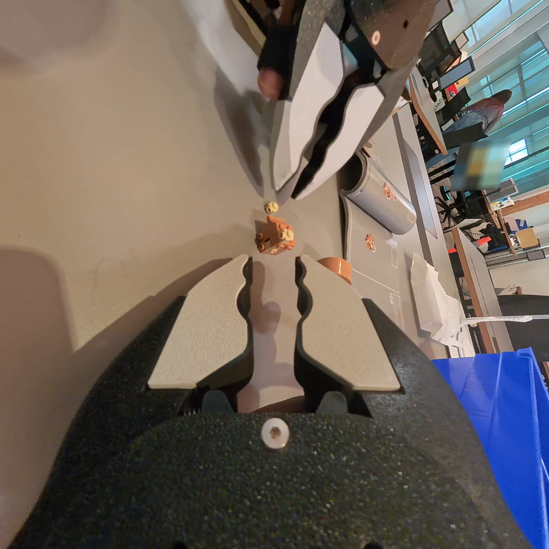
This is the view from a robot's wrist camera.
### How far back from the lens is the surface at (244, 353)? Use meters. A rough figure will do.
The surface at (244, 353) sits about 0.07 m away.

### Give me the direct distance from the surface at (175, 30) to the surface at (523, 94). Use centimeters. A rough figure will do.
757 cm or so.

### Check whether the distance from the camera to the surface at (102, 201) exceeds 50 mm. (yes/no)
Yes.

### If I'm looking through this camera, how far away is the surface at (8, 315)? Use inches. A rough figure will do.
Roughly 3 in.

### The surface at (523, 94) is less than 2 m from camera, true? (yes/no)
No.

